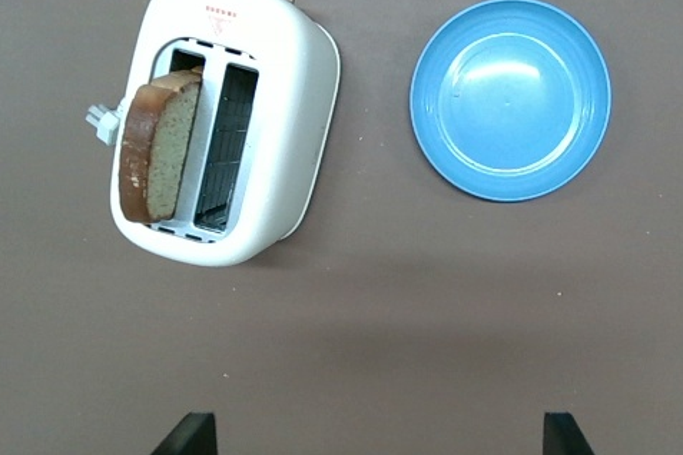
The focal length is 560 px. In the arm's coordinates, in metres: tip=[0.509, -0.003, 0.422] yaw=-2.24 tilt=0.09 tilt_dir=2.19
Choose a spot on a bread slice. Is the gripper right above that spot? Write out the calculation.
Bread slice: pixel (162, 109)
Where the gripper would land: (417, 203)
Offset right in the picture ≈ -0.161 m
Offset up in the picture ≈ 0.100 m
Picture right, in the arm's axes = (cos(yaw), sin(yaw)) = (cos(-2.24), sin(-2.24)) = (-0.620, -0.784)
Picture up, in the arm's axes = (-sin(yaw), cos(yaw)) = (0.784, -0.620)
Move = offset right * picture right + offset up * picture up = -0.161 * (-0.620, -0.784) + 0.100 * (0.784, -0.620) = (0.178, 0.064) m
Target = tip + move = (0.509, -0.003) + (0.178, 0.064) = (0.687, 0.061) m
Length of the move = sqrt(0.178^2 + 0.064^2) = 0.189 m
Lined up (within 0.02 m)? 0.189 >= 0.02, so no
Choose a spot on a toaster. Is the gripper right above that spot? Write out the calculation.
Toaster: pixel (267, 62)
Where the gripper would land: (417, 203)
Offset right in the picture ≈ -0.105 m
Offset up in the picture ≈ 0.134 m
Picture right, in the arm's axes = (cos(yaw), sin(yaw)) = (cos(-2.24), sin(-2.24)) = (-0.620, -0.784)
Picture up, in the arm's axes = (-sin(yaw), cos(yaw)) = (0.784, -0.620)
Move = offset right * picture right + offset up * picture up = -0.105 * (-0.620, -0.784) + 0.134 * (0.784, -0.620) = (0.170, -0.001) m
Target = tip + move = (0.509, -0.003) + (0.170, -0.001) = (0.679, -0.004) m
Length of the move = sqrt(0.170^2 + (-0.001)^2) = 0.170 m
Lined up (within 0.02 m)? 0.170 >= 0.02, so no
